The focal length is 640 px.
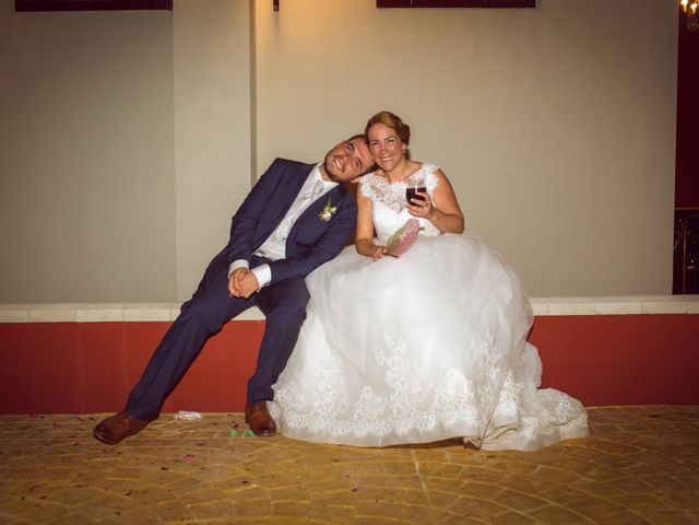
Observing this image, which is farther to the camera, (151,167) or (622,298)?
(151,167)

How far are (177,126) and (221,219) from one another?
0.66 m

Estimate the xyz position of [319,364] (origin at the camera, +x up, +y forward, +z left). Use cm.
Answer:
(-51, 321, 15)

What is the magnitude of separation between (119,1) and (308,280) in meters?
2.85

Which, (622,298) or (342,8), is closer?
(622,298)

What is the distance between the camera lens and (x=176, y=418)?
347 centimetres

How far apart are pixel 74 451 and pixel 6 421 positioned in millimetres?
716

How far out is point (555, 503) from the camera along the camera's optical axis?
94.4 inches

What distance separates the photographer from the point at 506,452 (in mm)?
2912

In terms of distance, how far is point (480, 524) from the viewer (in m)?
2.25

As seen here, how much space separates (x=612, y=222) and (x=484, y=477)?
311 centimetres

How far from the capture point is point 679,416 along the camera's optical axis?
11.3ft

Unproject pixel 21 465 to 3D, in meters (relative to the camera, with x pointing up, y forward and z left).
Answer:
(-0.88, 2.80, 1.43)

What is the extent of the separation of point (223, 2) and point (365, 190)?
5.41 feet

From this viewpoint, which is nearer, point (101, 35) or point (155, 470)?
point (155, 470)

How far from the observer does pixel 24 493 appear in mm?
2508

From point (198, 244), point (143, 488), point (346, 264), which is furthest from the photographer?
point (198, 244)

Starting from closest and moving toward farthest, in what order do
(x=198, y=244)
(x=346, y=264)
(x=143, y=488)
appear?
1. (x=143, y=488)
2. (x=346, y=264)
3. (x=198, y=244)

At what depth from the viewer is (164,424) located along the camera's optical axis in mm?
3365

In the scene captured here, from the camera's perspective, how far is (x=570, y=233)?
510cm

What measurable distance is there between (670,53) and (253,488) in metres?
4.50

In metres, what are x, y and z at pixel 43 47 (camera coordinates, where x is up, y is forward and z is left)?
(1.64, 4.93, 2.35)

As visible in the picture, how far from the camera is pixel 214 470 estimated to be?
274 centimetres
